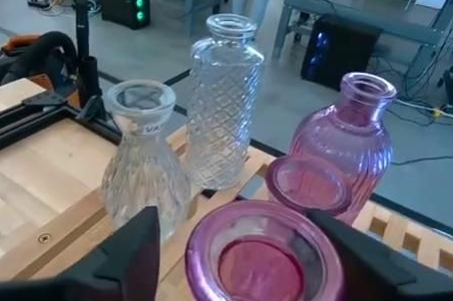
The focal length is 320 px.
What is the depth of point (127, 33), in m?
3.148
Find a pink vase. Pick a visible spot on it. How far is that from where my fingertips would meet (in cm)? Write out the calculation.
Where the fingertips would meet: at (239, 228), depth ~ 10.9 cm
Pink vase: at (340, 135), depth ~ 19.0 cm
Forward = object depth - fingertip depth = 19.0 - 10.9 = 8.1 cm
Right of the fingertips ~ 6.8 cm
Down from the fingertips ~ -4.1 cm
Distance = sqrt(forward**2 + right**2 + down**2) = sqrt(8.1**2 + 6.8**2 + (-4.1)**2) = 11.3 cm
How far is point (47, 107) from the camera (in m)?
0.613
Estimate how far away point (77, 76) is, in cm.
154.5
